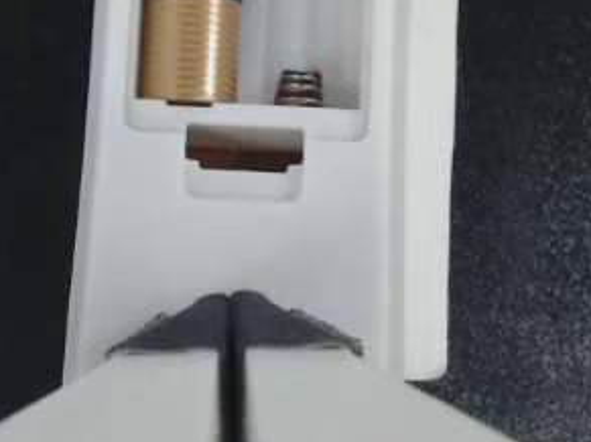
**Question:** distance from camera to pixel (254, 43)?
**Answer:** 180mm

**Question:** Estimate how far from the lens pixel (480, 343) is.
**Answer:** 186mm

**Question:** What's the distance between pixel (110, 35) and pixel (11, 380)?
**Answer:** 52mm

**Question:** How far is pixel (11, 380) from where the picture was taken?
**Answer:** 183mm

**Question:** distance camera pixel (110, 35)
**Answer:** 168mm

